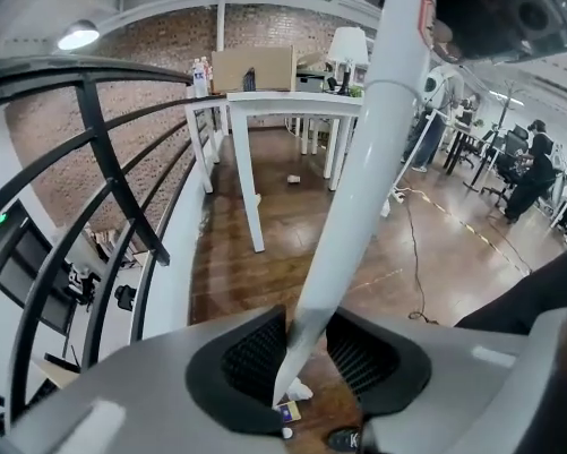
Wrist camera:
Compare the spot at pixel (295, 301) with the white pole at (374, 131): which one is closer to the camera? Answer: the white pole at (374, 131)
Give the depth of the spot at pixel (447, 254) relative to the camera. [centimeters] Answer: 88.6 centimeters
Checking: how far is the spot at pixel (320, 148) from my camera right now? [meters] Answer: 2.307 meters
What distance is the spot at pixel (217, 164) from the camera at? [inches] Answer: 75.8 inches
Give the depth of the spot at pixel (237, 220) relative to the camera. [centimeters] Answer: 118.7 centimeters
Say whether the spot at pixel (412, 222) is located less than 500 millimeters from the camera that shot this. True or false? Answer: false
